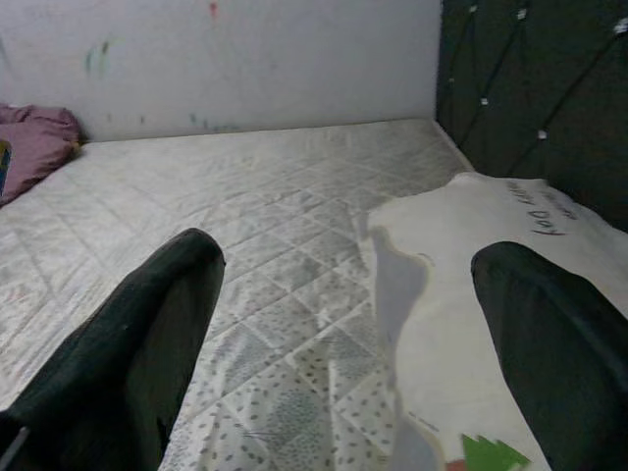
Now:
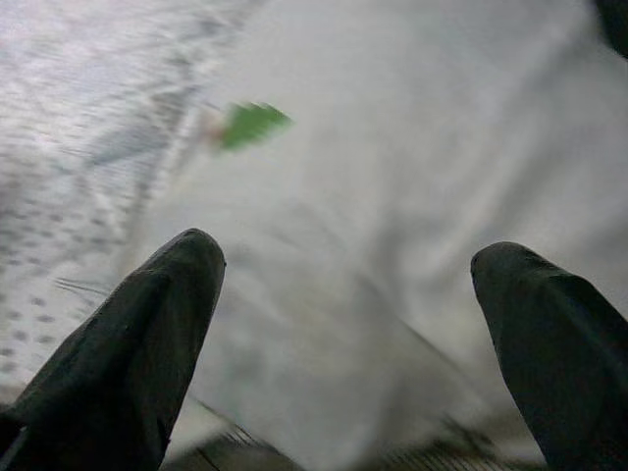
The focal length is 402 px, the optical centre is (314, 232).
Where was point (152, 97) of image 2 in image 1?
[295, 357]
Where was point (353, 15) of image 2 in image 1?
hidden
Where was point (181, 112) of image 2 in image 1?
[324, 368]
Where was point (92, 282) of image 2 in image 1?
out of view
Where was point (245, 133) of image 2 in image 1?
out of view
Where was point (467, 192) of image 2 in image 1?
out of view
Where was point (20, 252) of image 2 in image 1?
out of view
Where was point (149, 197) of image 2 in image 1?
out of view
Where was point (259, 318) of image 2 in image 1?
out of view
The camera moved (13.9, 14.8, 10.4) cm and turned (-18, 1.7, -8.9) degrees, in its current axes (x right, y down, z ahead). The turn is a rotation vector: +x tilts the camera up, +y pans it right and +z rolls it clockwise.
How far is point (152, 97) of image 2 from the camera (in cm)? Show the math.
Same point in image 1: (295, 357)
Lens distortion: small
With the camera's turn undone = (295, 357) rotated by (18, -1.7, 8.9) degrees = (275, 222)
Parallax in y = 222 - 97 = 125 px
Pixels from centre = 222 - 232 = -10 px
Depth = (focal length * move down - pixels from centre * move ahead) / parallax = (402 * 14.8 - (-10) * 10.4) / 125 = (5949.6 - (-104)) / 125 = 6053.6 / 125 = 48.4 cm
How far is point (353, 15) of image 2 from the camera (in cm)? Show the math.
Same point in image 1: hidden, so can't triangulate
Estimated depth ~ 25.0 cm
